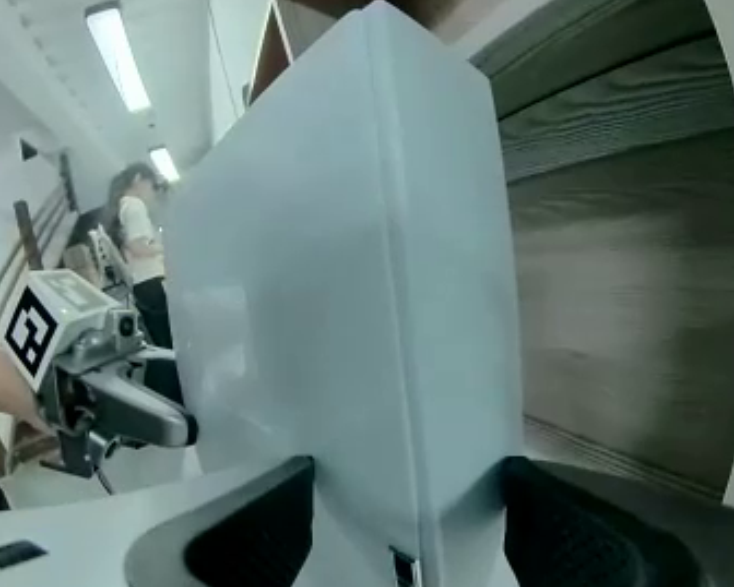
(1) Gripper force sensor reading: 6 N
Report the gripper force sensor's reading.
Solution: The gripper force sensor reads 6 N.
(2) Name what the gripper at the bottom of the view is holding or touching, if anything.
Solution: A pale, smooth, box-like object
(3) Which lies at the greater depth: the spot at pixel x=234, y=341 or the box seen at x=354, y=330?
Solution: The spot at pixel x=234, y=341.
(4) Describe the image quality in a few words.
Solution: Hazy, soft and slightly blurry
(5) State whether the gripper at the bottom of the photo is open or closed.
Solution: The gripper is open, with its fingers spread apart.
